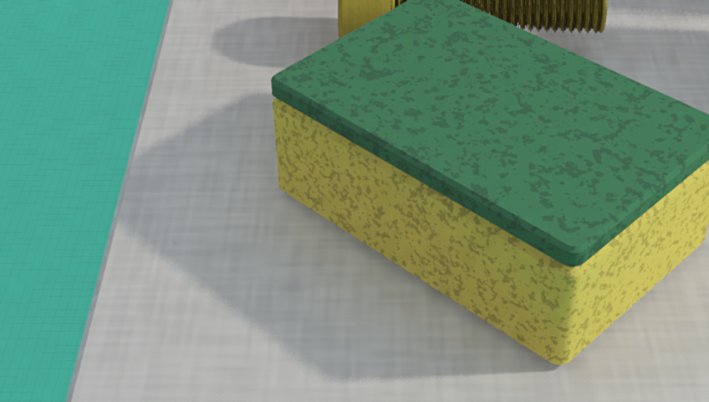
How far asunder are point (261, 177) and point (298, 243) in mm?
30

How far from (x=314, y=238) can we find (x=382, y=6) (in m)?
0.09

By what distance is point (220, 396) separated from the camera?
0.27 metres

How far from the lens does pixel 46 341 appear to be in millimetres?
1425

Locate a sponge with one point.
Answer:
(496, 167)

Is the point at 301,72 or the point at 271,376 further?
the point at 301,72

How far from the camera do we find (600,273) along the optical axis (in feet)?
0.87

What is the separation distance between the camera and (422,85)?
300 millimetres

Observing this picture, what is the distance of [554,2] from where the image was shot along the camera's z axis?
0.37m

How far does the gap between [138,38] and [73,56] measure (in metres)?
0.11

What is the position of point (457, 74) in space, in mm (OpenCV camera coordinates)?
(26, -33, 304)

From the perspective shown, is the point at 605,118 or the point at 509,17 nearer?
the point at 605,118

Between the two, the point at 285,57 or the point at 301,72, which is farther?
the point at 285,57

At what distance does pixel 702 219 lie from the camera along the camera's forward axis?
0.978 feet

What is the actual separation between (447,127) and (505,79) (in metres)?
0.03

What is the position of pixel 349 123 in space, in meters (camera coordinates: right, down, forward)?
(-0.001, -0.019, 0.288)

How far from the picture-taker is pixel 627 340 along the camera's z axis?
283mm

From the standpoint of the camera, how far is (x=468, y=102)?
29.4cm
